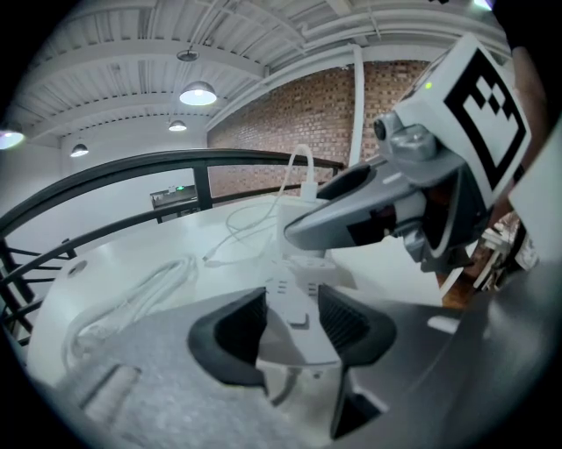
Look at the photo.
The distance of the surface at (363, 220) from the surface at (249, 128) is about 10 ft.
The distance of the surface at (312, 151) from the surface at (349, 131) is about 2 ft.
The distance of the surface at (243, 138) from the surface at (228, 233) is about 10 ft.
The surface at (291, 136) and the surface at (249, 128) differ in depth, and the closer of them is the surface at (291, 136).
In this image, the depth of the surface at (228, 233) is roughly 1 ft.
